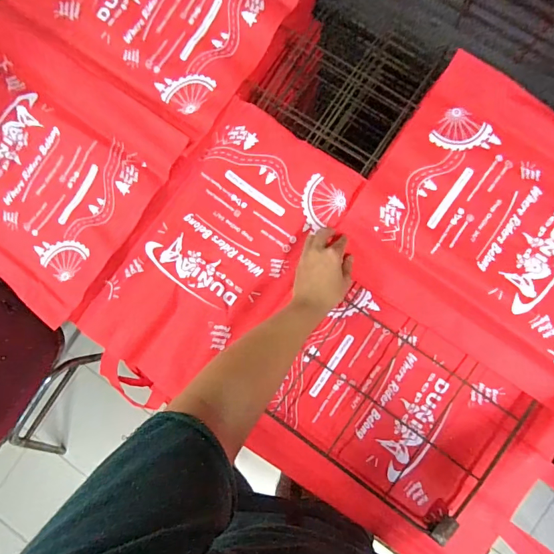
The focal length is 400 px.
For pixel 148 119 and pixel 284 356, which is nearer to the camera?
pixel 284 356

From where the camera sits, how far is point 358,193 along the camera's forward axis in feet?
2.029

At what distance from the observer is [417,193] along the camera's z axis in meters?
0.610

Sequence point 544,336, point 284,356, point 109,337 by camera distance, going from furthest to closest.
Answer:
point 109,337
point 544,336
point 284,356

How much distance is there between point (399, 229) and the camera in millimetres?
594

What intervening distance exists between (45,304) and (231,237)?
1.038 ft

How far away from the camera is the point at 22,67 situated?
0.692 m

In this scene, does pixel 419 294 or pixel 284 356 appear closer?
pixel 284 356

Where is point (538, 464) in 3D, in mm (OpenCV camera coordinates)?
(375, 269, 559)

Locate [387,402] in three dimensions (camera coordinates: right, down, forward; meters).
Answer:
(0.170, 0.193, 0.604)

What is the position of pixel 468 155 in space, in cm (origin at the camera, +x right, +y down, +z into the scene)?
(28.7, -17.9, 61.0)

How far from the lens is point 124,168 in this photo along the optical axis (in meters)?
0.654

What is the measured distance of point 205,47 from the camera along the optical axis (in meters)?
0.678

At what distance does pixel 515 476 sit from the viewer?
56.9cm

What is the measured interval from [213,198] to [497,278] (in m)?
0.438

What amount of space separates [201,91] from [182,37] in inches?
4.02

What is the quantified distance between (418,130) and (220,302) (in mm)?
399

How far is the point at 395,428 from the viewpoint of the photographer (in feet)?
1.960

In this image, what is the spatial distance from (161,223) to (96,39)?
330mm

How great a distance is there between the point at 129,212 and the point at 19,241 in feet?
0.646

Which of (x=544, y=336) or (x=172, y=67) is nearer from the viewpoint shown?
(x=544, y=336)

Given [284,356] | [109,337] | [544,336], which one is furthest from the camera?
[109,337]

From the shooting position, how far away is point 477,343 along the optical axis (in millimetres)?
584
